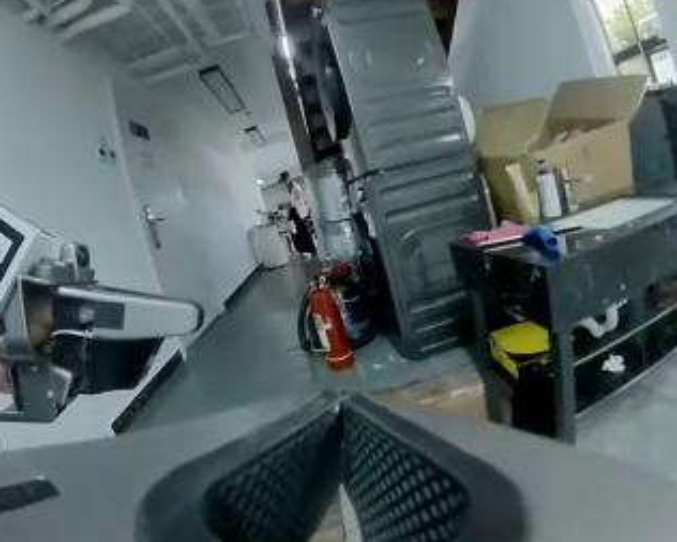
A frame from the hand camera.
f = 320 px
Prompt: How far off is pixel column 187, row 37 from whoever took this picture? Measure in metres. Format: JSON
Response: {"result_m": 1.880}

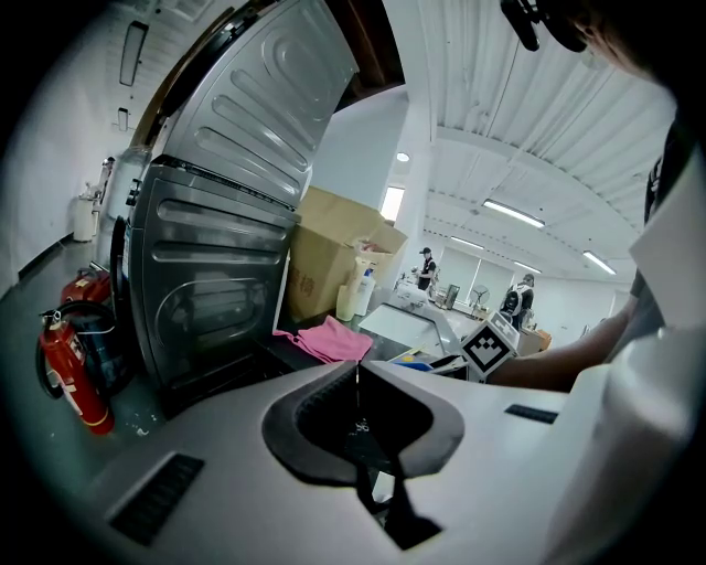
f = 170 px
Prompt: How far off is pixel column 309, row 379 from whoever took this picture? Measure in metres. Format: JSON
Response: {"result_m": 0.077}

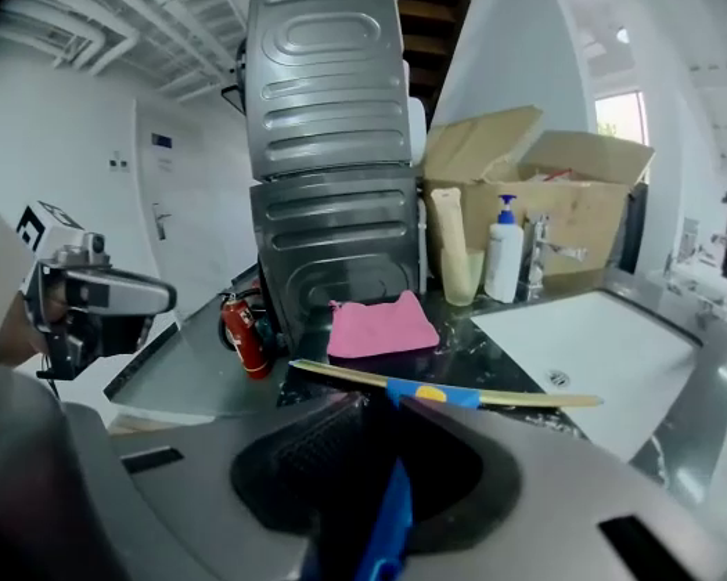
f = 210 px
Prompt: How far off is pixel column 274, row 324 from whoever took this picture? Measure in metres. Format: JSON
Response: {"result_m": 0.751}

